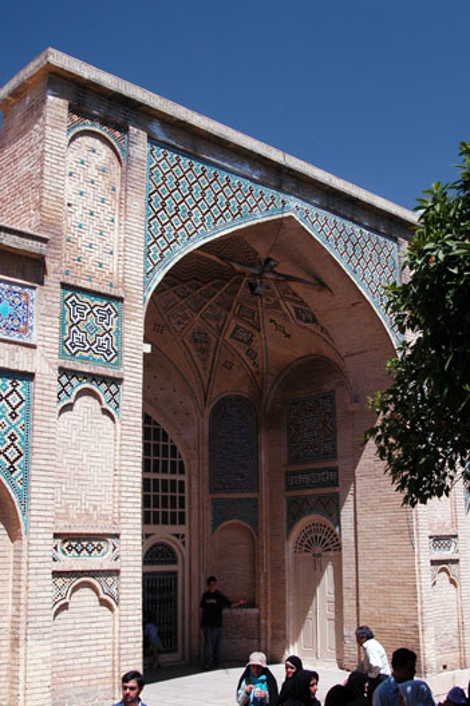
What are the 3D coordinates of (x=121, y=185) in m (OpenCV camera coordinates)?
(-1.08, -1.60, 8.07)

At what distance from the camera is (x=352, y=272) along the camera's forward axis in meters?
10.5

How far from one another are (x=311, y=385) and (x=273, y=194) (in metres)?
3.53

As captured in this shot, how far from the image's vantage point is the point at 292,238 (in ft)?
33.5

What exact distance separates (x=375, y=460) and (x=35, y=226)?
5.77m

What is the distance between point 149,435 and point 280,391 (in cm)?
220

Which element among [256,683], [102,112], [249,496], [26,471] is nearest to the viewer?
[256,683]

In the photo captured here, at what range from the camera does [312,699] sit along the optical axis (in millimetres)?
4314

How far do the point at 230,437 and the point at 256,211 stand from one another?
13.9 ft

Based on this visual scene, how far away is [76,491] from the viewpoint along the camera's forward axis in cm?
710

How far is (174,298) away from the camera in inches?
462

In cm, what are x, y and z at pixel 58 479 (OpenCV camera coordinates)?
(-146, 105, 698)

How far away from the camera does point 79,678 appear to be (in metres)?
6.76

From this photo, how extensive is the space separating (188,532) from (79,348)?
5.36 m

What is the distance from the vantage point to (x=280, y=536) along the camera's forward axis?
12.3m

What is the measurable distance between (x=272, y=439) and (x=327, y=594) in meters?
2.43

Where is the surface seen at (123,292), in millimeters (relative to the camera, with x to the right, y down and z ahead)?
(-1019, -559, 7772)

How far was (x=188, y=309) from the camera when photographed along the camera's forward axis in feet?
39.2

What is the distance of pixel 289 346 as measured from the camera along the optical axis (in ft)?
41.1

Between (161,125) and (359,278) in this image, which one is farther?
(359,278)

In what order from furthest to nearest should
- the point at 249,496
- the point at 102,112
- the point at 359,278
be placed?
the point at 249,496
the point at 359,278
the point at 102,112

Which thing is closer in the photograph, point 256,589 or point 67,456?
point 67,456

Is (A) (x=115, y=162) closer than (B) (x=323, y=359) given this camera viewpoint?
Yes
